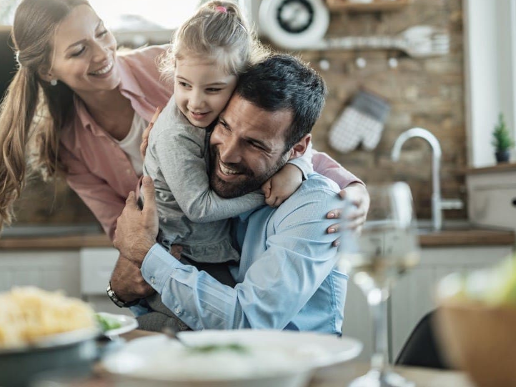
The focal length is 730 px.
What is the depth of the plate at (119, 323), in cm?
111.8
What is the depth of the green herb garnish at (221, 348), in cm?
74.4
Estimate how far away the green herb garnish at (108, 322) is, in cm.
111.6
